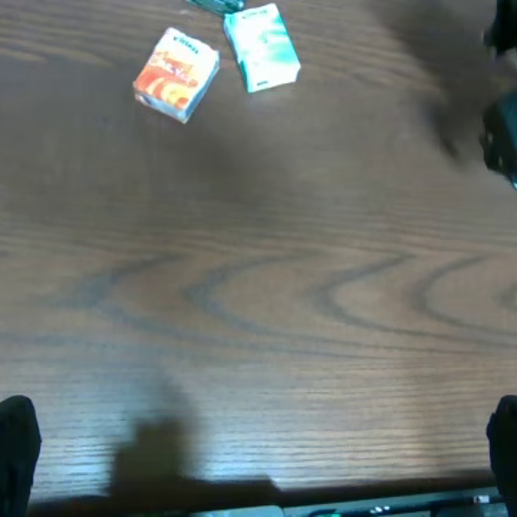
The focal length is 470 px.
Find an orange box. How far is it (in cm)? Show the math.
Position in the image: (184, 63)
Opposite edges: (157, 108), (197, 40)
Span in the image = √((197 − 157)² + (108 − 40)²) = 79 px
Physical span ≈ 7.5 cm
Depth = focal length × physical span / span in the image = 470 × 7.5 / 79 = 44.6 cm
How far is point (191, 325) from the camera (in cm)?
40.2
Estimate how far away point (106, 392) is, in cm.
37.8
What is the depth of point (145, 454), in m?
0.37
